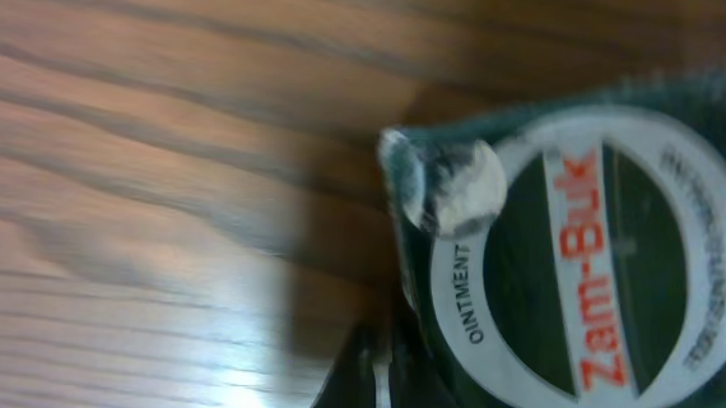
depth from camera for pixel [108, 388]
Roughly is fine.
103 millimetres

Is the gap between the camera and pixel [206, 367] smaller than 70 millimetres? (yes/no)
no

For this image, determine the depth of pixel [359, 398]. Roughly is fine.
62 millimetres

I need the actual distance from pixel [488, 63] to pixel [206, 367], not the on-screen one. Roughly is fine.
98 millimetres

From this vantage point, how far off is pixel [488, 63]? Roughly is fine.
91 millimetres

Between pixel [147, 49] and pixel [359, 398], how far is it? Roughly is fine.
86 millimetres

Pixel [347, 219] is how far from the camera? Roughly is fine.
96 millimetres

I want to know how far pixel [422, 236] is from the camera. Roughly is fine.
76 millimetres

